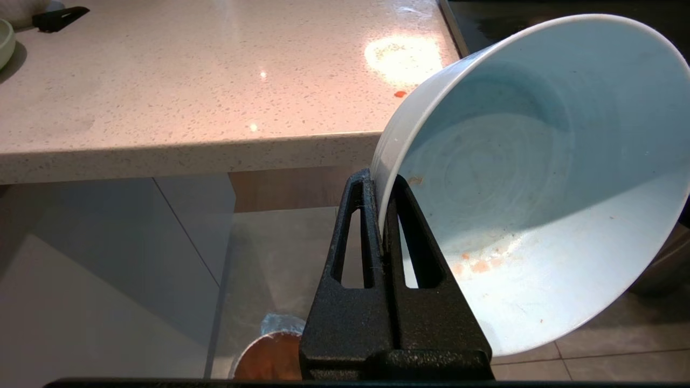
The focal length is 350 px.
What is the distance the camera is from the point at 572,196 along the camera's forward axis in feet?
0.70

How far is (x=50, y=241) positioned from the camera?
43.1cm

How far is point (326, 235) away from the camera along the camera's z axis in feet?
4.12

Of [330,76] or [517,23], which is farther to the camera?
[517,23]

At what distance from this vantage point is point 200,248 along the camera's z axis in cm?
89.1

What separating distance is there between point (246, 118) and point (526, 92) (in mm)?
242

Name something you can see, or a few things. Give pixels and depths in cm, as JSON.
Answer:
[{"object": "trash bin", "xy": [269, 358], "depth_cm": 77.1}, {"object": "dish", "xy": [539, 188], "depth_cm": 22.1}]

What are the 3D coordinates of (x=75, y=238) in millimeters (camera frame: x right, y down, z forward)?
(-355, 53, 470)

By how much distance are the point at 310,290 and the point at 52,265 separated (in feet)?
2.50

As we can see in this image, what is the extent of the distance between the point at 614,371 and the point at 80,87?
131.1 centimetres

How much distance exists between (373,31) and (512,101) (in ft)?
1.04

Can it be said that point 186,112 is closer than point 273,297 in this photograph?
Yes

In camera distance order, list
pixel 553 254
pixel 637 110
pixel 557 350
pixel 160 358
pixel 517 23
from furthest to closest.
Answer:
pixel 557 350
pixel 160 358
pixel 517 23
pixel 553 254
pixel 637 110

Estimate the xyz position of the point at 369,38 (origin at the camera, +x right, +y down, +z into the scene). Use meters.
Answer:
(0.035, -0.205, 0.448)

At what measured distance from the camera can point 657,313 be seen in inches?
41.61

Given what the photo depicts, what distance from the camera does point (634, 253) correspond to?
19.2 cm

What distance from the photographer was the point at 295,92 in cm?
36.7

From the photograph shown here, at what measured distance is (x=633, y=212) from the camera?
0.635ft
